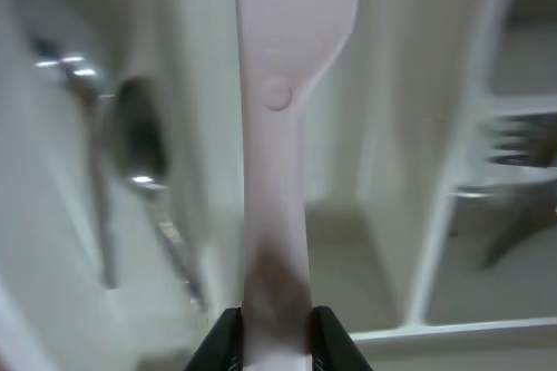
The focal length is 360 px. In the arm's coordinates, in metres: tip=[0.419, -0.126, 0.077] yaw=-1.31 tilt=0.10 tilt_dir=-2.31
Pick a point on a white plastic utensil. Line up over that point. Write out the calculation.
White plastic utensil: pixel (275, 370)
Spot straight below the gripper: (277, 327)
Gap right in the image ≈ -0.001 m
Gap up in the image ≈ -0.002 m
Image right, in the arm's axes = (cos(yaw), sin(yaw)) = (cos(-1.31), sin(-1.31)) = (0.258, -0.966)
Image up, in the arm's axes = (-sin(yaw), cos(yaw)) = (0.966, 0.258)
Move = gap right * image right + gap up * image up = -0.001 * (0.258, -0.966) + (-0.002) * (0.966, 0.258) = (-0.002, 0.000) m
Target = tip + move = (0.419, -0.126) + (-0.002, 0.000) = (0.417, -0.126) m
Length of the move = sqrt((-0.002)^2 + 0.000^2) = 0.002 m
Already lined up (within 0.02 m)? 0.002 < 0.02, so yes
